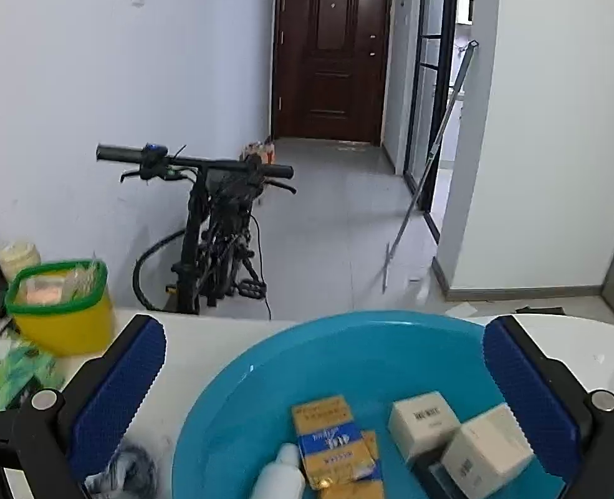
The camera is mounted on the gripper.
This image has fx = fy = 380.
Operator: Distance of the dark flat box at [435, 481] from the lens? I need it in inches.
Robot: 11.6 inches
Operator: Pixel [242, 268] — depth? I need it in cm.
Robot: 207.5 centimetres
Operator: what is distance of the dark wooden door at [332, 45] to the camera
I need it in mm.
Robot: 3592 millimetres
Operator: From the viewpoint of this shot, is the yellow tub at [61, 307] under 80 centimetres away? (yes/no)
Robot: yes
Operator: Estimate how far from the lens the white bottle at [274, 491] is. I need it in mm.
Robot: 264 millimetres
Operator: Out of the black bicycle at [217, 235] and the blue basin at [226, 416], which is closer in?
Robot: the blue basin
